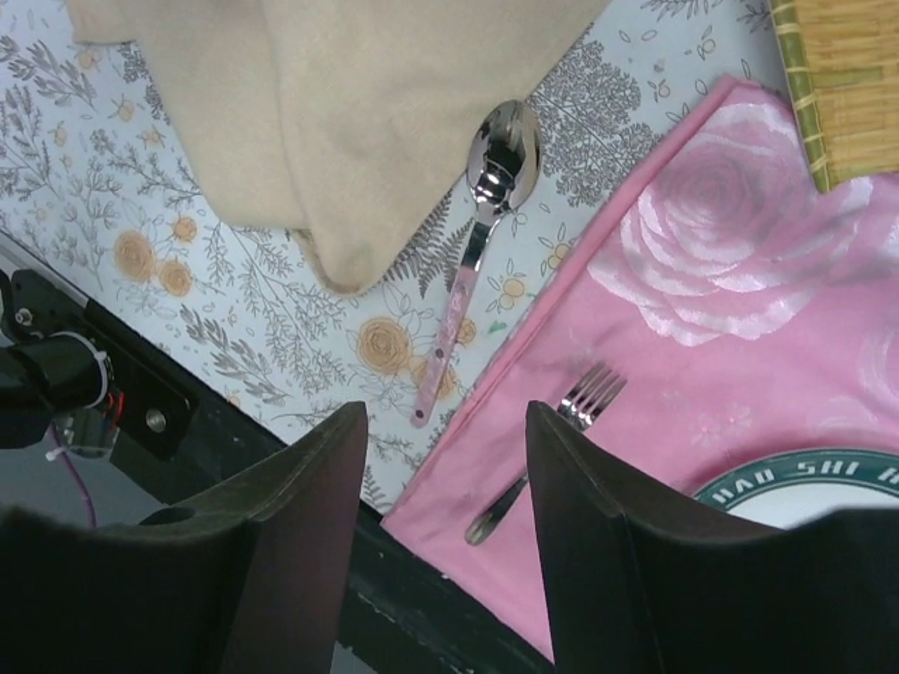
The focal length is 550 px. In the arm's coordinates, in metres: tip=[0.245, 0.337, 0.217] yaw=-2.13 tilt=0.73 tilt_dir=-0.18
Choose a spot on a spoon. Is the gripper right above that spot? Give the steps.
Spoon: at (503, 155)
Where the gripper would land: (550, 312)
Error right in the picture ≈ -0.024 m
Error up in the picture ≈ 0.087 m
Picture right, in the arm's axes = (cos(yaw), sin(yaw)) = (cos(-2.13), sin(-2.13)) = (-0.531, -0.848)
Picture up, in the arm's axes = (-sin(yaw), cos(yaw)) = (0.848, -0.531)
Move = error right × picture right + error up × picture up = -0.024 × (-0.531, -0.848) + 0.087 × (0.848, -0.531) = (0.087, -0.026) m
Goal = tip + move = (0.245, 0.337) + (0.087, -0.026) = (0.332, 0.311) m
Distance to move = √(0.087² + (-0.026)²) = 0.091 m
Lined up (within 0.02 m)? 0.091 ≥ 0.02, so no
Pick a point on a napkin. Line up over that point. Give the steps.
Napkin: at (735, 288)
Where the gripper would land: (550, 312)
Error right in the picture ≈ 0.099 m
Error up in the picture ≈ 0.017 m
Picture right, in the arm's axes = (cos(yaw), sin(yaw)) = (cos(-2.13), sin(-2.13)) = (-0.531, -0.848)
Picture up, in the arm's axes = (-sin(yaw), cos(yaw)) = (0.848, -0.531)
Move = error right × picture right + error up × picture up = 0.099 × (-0.531, -0.848) + 0.017 × (0.848, -0.531) = (-0.038, -0.093) m
Goal = tip + move = (0.245, 0.337) + (-0.038, -0.093) = (0.207, 0.244) m
Distance to move = √((-0.038)² + (-0.093)²) = 0.100 m
Already lined up (within 0.02 m)? 0.100 ≥ 0.02, so no
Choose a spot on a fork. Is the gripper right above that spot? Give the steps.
Fork: at (600, 385)
Where the gripper would land: (550, 312)
Error right in the picture ≈ 0.031 m
Error up in the picture ≈ -0.043 m
Picture right, in the arm's axes = (cos(yaw), sin(yaw)) = (cos(-2.13), sin(-2.13)) = (-0.531, -0.848)
Picture up, in the arm's axes = (-sin(yaw), cos(yaw)) = (0.848, -0.531)
Move = error right × picture right + error up × picture up = 0.031 × (-0.531, -0.848) + (-0.043) × (0.848, -0.531) = (-0.053, -0.003) m
Goal = tip + move = (0.245, 0.337) + (-0.053, -0.003) = (0.192, 0.334) m
Distance to move = √((-0.053)² + (-0.003)²) = 0.053 m
Lined up (within 0.02 m)? 0.053 ≥ 0.02, so no
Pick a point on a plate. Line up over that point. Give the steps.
Plate: at (784, 490)
Where the gripper would land: (550, 312)
Error right in the picture ≈ 0.135 m
Error up in the picture ≈ -0.096 m
Picture right, in the arm's axes = (cos(yaw), sin(yaw)) = (cos(-2.13), sin(-2.13)) = (-0.531, -0.848)
Picture up, in the arm's axes = (-sin(yaw), cos(yaw)) = (0.848, -0.531)
Move = error right × picture right + error up × picture up = 0.135 × (-0.531, -0.848) + (-0.096) × (0.848, -0.531) = (-0.153, -0.064) m
Goal = tip + move = (0.245, 0.337) + (-0.153, -0.064) = (0.092, 0.273) m
Distance to move = √((-0.153)² + (-0.064)²) = 0.166 m
Already lined up (within 0.02 m)? 0.166 ≥ 0.02, so no
